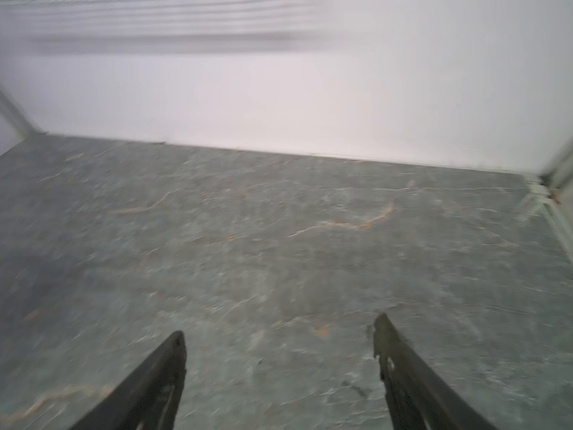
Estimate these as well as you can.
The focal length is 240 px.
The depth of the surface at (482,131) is 39.6 centimetres.
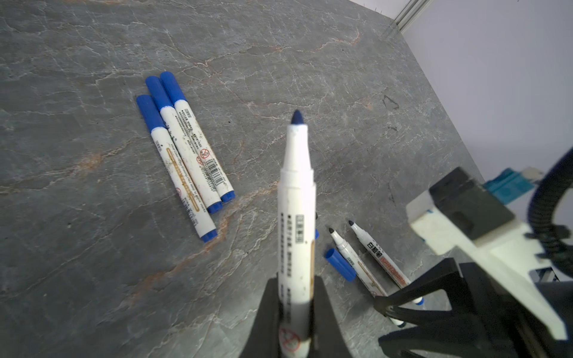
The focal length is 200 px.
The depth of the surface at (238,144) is 22.2 centimetres.
